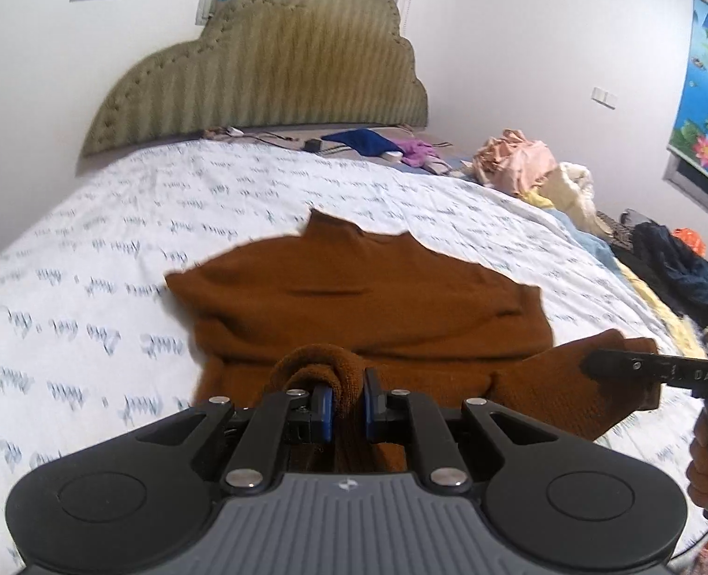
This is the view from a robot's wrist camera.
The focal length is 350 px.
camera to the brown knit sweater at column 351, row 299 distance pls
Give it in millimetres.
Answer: About 375 millimetres.
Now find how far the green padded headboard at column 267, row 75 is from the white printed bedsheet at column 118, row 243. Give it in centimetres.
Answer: About 105.6 centimetres.
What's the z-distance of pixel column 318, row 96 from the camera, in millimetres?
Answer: About 1369 millimetres.
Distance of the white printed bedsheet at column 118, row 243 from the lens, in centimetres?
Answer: About 35.0 centimetres.
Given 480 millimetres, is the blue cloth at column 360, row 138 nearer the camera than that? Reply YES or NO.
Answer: NO.
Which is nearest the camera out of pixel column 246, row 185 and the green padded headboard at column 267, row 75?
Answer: Pixel column 246, row 185.
